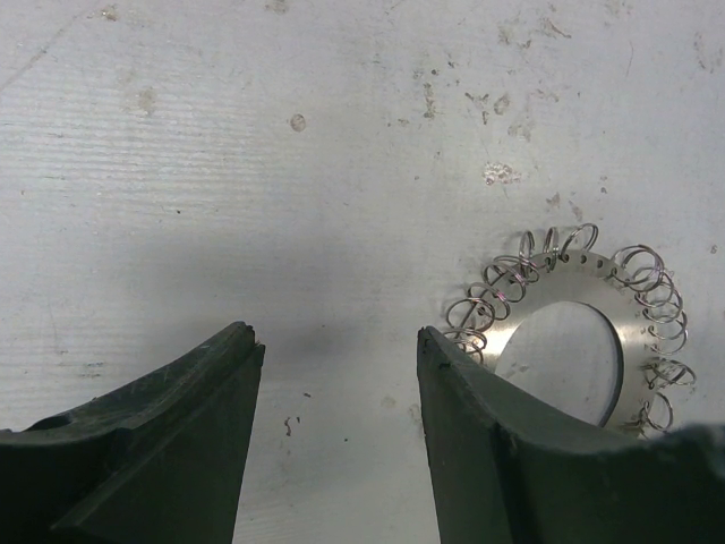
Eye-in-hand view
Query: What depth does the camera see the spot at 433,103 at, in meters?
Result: 0.223 m
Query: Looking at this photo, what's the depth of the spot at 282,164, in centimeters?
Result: 20.2 cm
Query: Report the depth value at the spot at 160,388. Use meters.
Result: 0.091 m
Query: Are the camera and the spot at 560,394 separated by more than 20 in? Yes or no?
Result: No
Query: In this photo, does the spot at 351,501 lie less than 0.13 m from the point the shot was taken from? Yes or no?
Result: No
